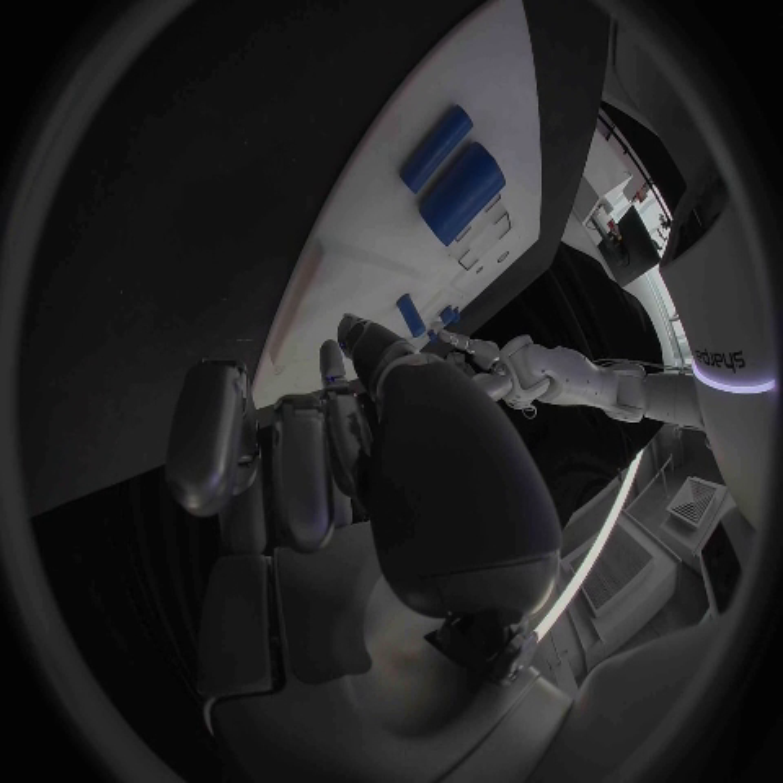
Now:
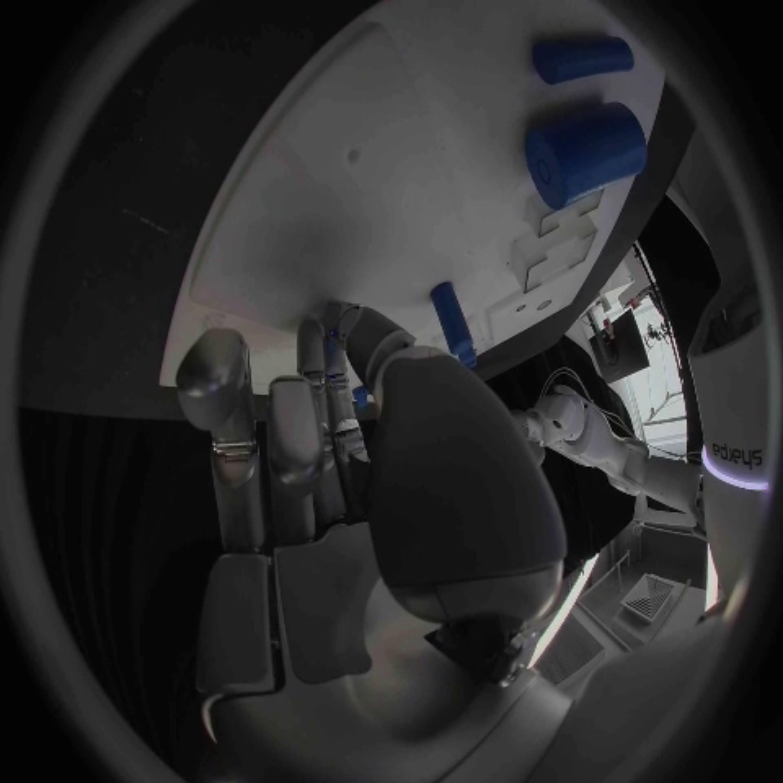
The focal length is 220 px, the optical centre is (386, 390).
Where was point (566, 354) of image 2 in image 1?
[575, 265]
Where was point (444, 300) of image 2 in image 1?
[405, 306]
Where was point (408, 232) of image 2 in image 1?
[370, 291]
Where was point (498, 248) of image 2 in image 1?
[434, 256]
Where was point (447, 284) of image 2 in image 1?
[406, 295]
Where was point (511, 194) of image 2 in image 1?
[426, 233]
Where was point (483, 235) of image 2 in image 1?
[419, 258]
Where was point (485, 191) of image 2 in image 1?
[407, 244]
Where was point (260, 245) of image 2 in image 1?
[304, 333]
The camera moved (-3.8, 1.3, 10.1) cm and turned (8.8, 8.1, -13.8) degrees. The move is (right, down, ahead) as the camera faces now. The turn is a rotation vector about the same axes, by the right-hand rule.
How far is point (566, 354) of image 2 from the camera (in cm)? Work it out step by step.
In image 1: (575, 265)
Lens distortion: too large to triangulate
Depth by eye ~ 113.2 cm
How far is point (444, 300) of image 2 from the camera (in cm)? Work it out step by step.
In image 1: (405, 306)
Lens distortion: too large to triangulate
Depth by eye ~ 13.1 cm
